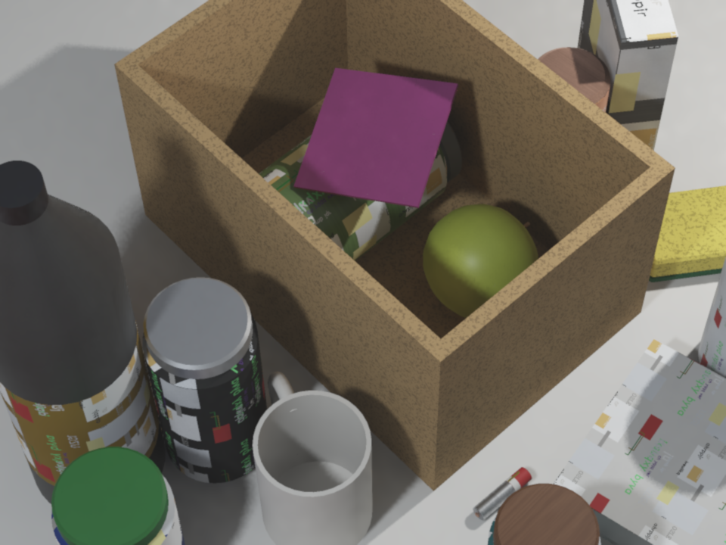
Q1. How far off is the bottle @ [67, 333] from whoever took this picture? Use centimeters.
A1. 93.5

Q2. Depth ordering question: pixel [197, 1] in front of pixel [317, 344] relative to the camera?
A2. Nope

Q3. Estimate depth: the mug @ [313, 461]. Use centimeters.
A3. 114.1

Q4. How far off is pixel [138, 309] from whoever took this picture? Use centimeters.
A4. 121.0

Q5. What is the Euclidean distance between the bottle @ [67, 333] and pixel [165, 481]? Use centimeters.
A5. 13.0

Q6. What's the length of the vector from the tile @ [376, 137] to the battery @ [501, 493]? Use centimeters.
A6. 24.7

